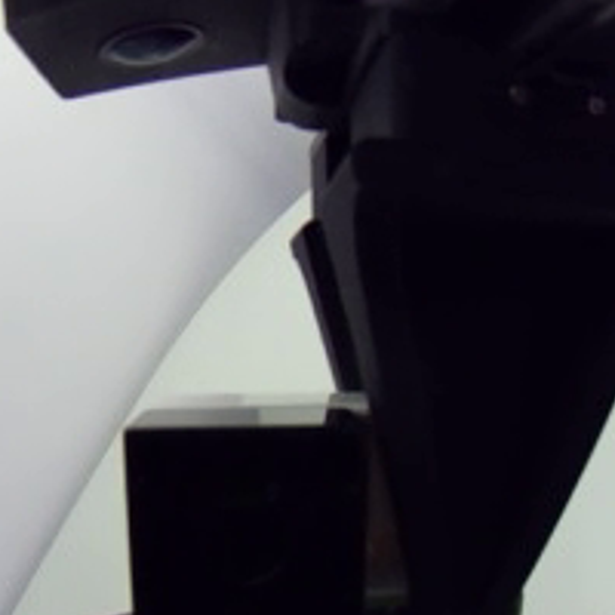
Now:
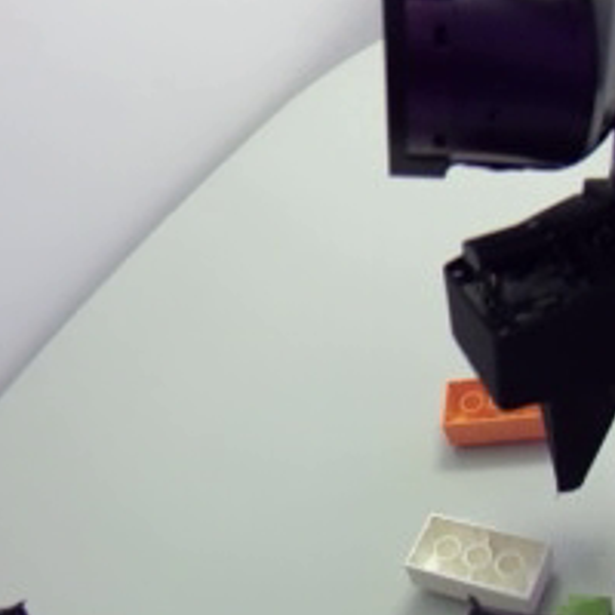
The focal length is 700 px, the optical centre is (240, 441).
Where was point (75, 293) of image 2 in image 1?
[7, 595]
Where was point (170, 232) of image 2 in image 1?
[79, 517]
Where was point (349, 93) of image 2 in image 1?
[217, 329]
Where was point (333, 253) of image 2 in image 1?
hidden
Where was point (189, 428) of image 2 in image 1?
out of view
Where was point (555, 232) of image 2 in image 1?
moved
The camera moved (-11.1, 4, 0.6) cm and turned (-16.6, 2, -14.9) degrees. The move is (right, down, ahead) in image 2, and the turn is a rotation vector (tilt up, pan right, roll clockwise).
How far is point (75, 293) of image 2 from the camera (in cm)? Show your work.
Match in image 1: (7, 595)
Lens distortion: too large to triangulate
Estimated depth ≈ 70.9 cm
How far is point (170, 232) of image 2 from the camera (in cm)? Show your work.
Match in image 1: (79, 517)
Lens distortion: too large to triangulate
Estimated depth ≈ 70.0 cm
